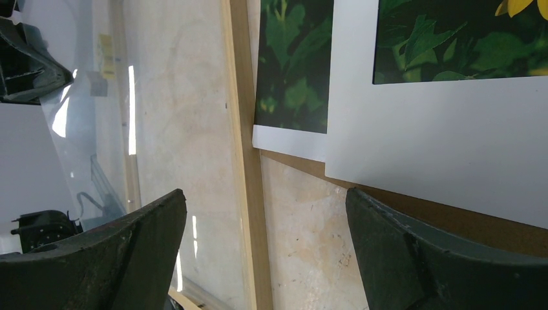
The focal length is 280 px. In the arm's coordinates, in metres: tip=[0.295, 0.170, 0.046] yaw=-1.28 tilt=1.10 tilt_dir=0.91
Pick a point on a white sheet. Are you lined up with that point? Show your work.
White sheet: pixel (436, 141)
Going straight down, the gripper lands at: (310, 188)
Offset right in the picture ≈ 0.071 m
Offset up in the picture ≈ 0.029 m
Picture right, in the arm's axes = (cos(yaw), sin(yaw)) = (cos(-1.28), sin(-1.28)) = (0.287, -0.958)
Picture up, in the arm's axes = (-sin(yaw), cos(yaw)) = (0.958, 0.287)
Move = offset right × picture right + offset up × picture up = 0.071 × (0.287, -0.958) + 0.029 × (0.958, 0.287) = (0.048, -0.060) m
New position = tip + move = (0.295, 0.170) + (0.048, -0.060) = (0.343, 0.110) m
Length of the move = √(0.048² + (-0.060)²) = 0.077 m
Lined up (within 0.02 m)? 0.077 ≥ 0.02, so no
